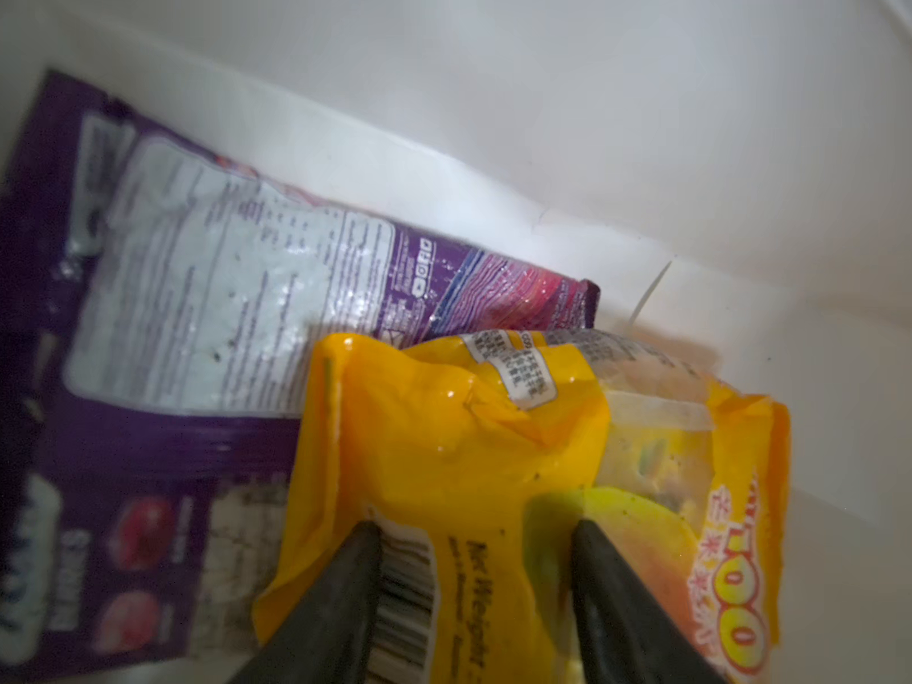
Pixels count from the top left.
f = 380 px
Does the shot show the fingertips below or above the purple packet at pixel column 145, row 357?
below

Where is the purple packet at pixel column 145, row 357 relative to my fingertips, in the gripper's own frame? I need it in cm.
left 7.6 cm, then up 4.2 cm, then forward 1.5 cm

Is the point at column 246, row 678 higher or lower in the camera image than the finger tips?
lower

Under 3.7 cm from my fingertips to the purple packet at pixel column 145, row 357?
nope

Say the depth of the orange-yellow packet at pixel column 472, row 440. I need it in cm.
8.7 cm

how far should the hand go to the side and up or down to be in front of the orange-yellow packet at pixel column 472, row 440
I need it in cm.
right 0.1 cm, then up 2.8 cm

